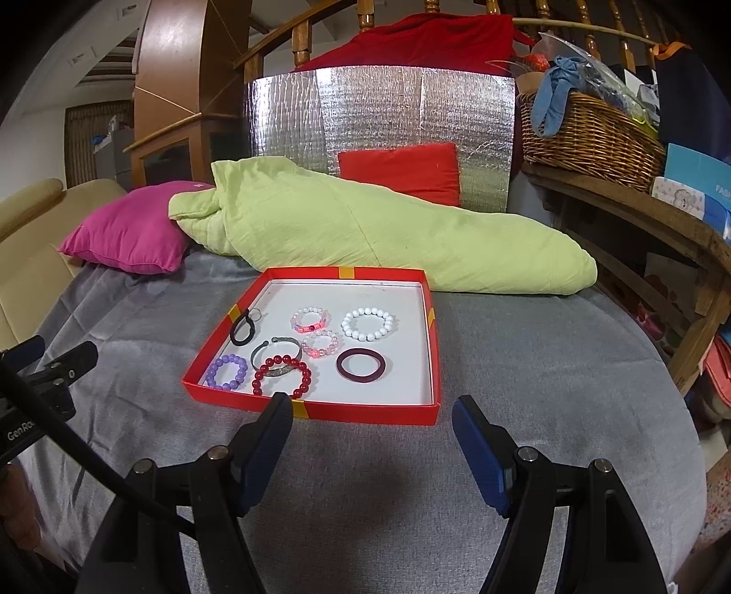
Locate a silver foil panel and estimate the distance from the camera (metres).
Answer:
(379, 114), 0.784 metres

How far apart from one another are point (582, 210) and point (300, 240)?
99.8 centimetres

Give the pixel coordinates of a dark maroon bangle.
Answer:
(362, 364)

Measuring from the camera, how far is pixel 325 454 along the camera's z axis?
217 mm

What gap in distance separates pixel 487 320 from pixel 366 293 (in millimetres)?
184

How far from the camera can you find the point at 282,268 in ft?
1.490

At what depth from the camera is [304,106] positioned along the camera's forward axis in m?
0.778

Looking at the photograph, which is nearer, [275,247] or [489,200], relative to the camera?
[275,247]

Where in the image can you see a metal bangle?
(275, 352)

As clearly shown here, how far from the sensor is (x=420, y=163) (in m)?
0.818

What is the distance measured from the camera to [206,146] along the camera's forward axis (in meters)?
0.715

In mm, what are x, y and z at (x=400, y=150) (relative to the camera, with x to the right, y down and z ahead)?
(103, -589, 828)

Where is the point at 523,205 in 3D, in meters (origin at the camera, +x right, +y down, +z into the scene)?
(0.592, -0.452, 0.905)

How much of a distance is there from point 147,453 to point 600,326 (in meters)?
0.648

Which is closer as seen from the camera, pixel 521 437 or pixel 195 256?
pixel 521 437

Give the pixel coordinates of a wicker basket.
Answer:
[590, 137]

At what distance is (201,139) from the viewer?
67.3cm

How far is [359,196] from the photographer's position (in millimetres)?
450

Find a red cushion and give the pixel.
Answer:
(402, 172)

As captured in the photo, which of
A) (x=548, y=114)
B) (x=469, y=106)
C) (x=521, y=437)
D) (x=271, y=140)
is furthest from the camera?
(x=271, y=140)

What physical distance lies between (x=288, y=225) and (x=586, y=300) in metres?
0.567

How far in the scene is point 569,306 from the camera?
0.410 metres

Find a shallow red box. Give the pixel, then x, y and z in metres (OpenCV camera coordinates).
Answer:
[366,414], at (-0.003, 0.079, 0.235)
